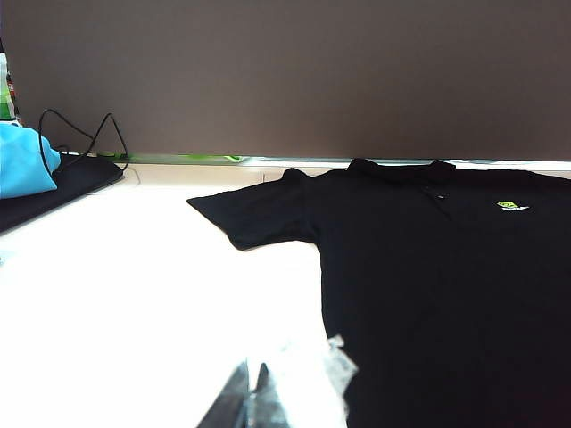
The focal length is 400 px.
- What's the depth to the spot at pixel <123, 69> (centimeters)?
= 64.0
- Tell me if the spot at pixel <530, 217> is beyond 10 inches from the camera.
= yep
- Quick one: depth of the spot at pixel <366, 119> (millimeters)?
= 718
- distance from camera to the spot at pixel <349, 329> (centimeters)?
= 35.5
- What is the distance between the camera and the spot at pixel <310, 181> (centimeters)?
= 67.9
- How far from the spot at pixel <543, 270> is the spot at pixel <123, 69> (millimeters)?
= 645
